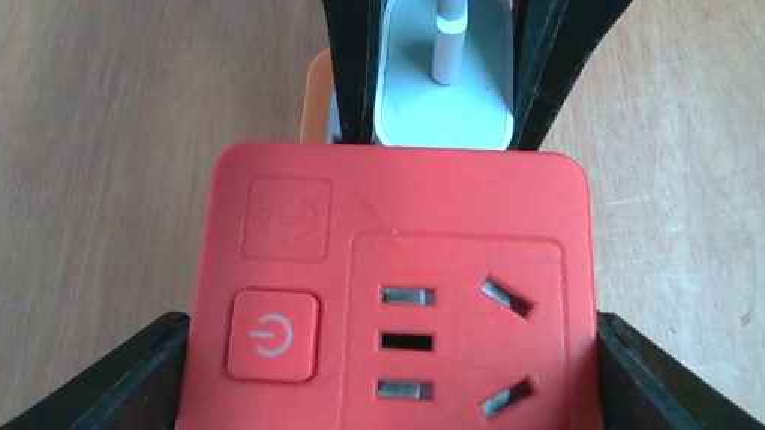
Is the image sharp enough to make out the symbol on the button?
Yes, it's a little soft but the power symbol is still clear.
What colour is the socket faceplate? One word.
Red
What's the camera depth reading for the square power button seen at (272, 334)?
Around 80 mm.
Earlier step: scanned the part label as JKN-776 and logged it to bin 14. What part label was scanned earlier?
The scanned part label was JKN-776.
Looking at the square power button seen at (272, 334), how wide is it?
Looks like 12 mm.
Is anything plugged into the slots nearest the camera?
No, the slots are all empty.
